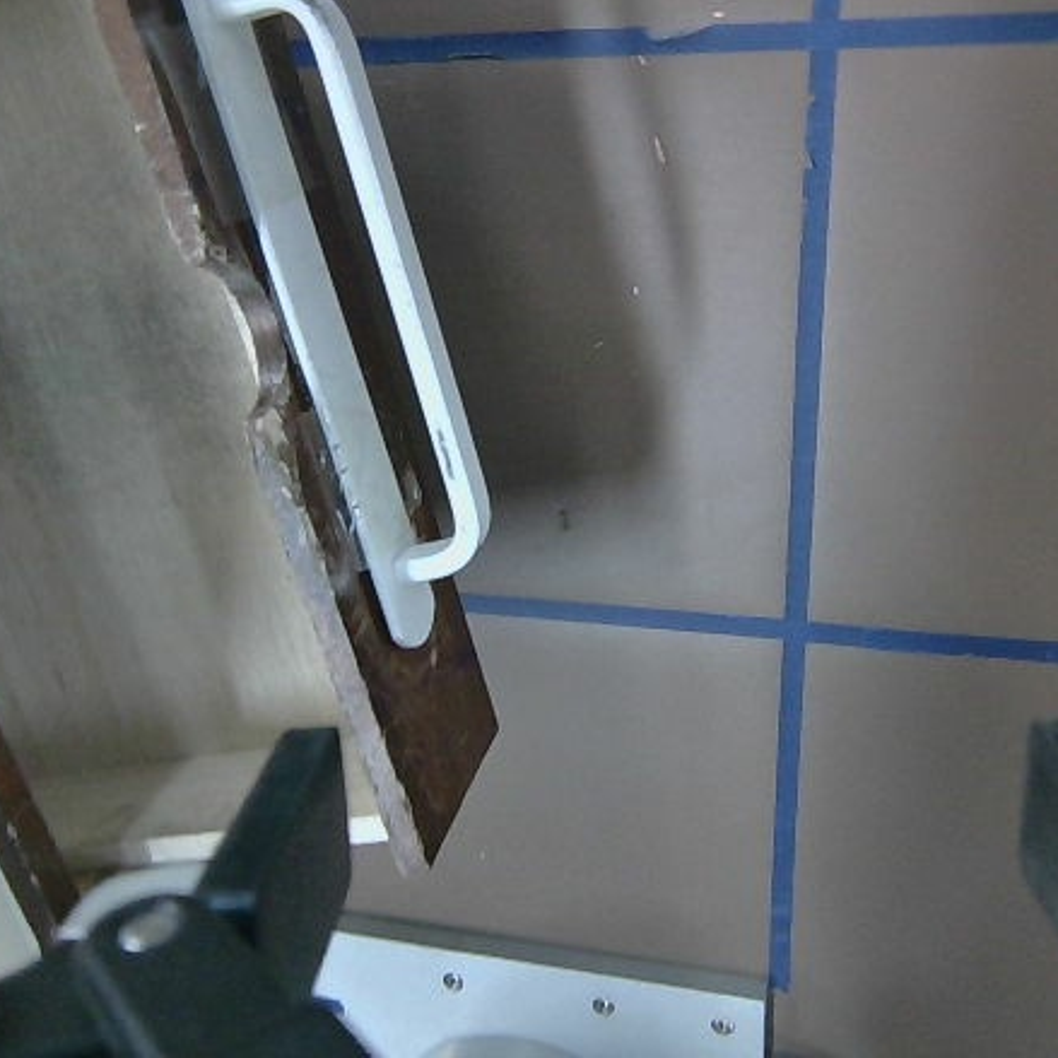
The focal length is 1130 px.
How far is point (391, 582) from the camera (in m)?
0.317
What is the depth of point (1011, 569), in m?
0.449
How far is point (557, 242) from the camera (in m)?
0.443
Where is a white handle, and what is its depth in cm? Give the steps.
Location: (222, 3)
Edges: (272, 285), (412, 241)
Apparent size = sqrt((412 - 272)^2 + (285 - 241)^2) = 147 px
True size ≈ 3.7 cm
Distance from the camera = focal length * true size / apparent size = 1130 * 3.7 / 147 = 28.4 cm
